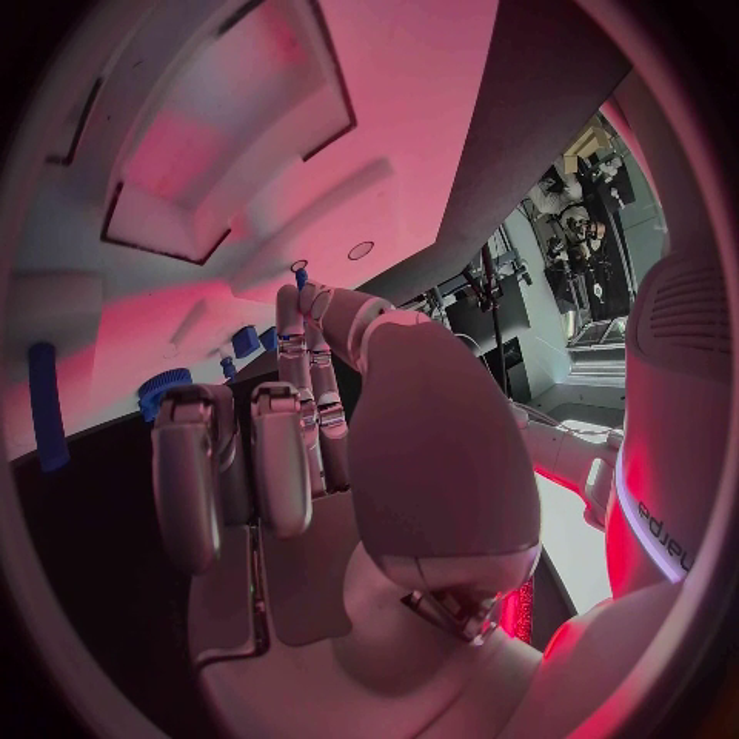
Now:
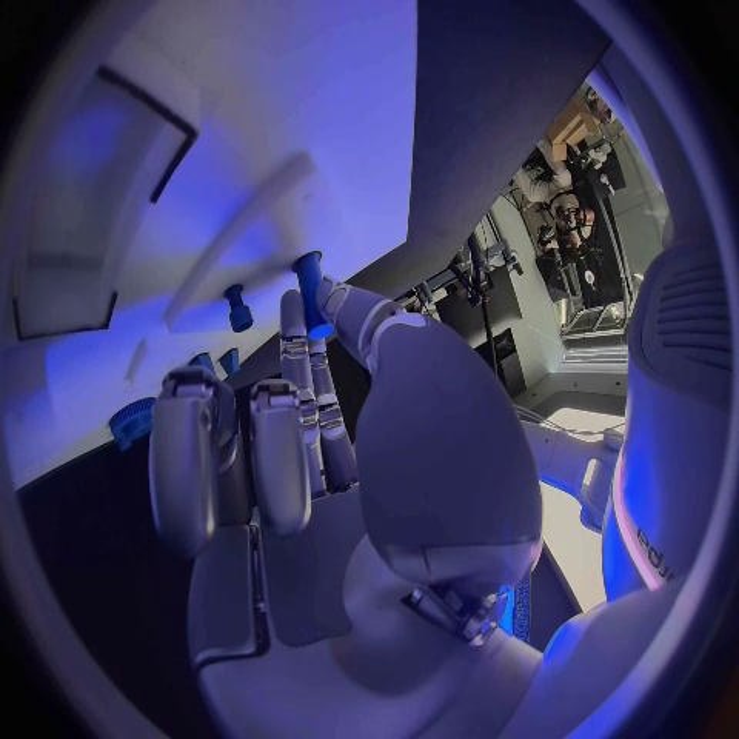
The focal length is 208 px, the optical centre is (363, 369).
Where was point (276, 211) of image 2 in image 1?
[356, 201]
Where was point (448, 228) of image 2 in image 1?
[469, 235]
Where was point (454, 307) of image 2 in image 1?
[464, 313]
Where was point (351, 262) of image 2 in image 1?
[389, 257]
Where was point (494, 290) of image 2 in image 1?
[504, 298]
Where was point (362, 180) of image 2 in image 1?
[417, 187]
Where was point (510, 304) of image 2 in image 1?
[518, 313]
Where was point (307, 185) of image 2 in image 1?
[382, 184]
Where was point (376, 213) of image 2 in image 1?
[419, 215]
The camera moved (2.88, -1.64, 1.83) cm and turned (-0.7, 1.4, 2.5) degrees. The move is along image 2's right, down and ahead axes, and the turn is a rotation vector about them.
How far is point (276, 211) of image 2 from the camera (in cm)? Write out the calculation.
In image 1: (356, 201)
Lens distortion: too large to triangulate
Depth by eye ≈ 7.6 cm
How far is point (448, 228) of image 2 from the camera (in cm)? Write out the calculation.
In image 1: (469, 235)
Lens distortion: too large to triangulate
Depth by eye ≈ 26.0 cm
